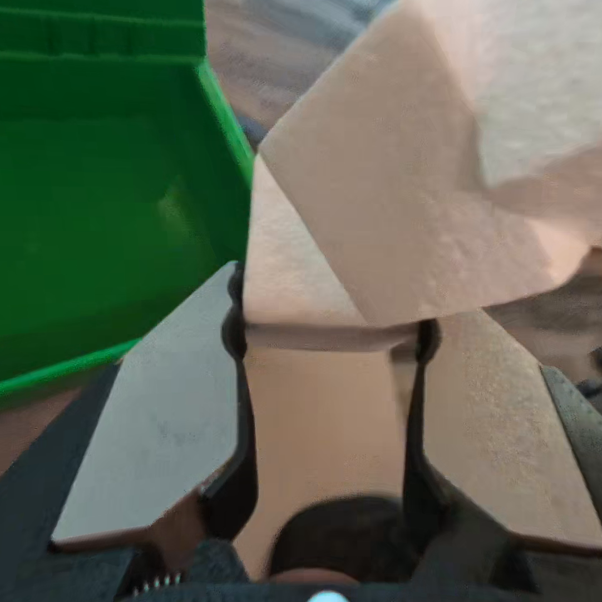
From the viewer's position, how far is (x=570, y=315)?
6.246ft

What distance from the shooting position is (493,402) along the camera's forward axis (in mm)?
80

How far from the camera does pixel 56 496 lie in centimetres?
6.9

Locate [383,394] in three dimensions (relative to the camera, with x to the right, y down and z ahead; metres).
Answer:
(0.071, 0.078, 0.366)

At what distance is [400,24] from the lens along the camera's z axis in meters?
0.058

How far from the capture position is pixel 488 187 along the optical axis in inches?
2.39

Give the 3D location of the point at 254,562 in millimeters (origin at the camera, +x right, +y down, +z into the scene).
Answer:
(-27, 162, 276)

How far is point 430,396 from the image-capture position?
0.082 m

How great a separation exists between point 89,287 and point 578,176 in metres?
0.301

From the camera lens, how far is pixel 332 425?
33.6 centimetres

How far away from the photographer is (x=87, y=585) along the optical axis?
0.190 ft

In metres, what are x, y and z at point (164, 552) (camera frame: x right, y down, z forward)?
(-0.019, 0.036, 0.064)

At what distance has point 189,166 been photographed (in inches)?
14.39
